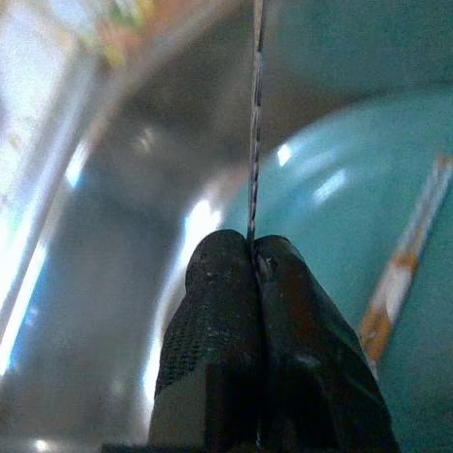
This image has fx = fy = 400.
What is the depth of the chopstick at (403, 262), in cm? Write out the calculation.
Physical size ≈ 1.4 cm
Edges: (389, 257), (416, 267)
Apparent size = √((416 − 389)² + (267 − 257)²) = 29 px
Depth = focal length × physical size ÷ apparent size = 400 × 1.4 ÷ 29 = 19.3 cm
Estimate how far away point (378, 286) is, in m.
0.209
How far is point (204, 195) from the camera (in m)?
0.401
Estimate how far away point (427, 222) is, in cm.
20.1
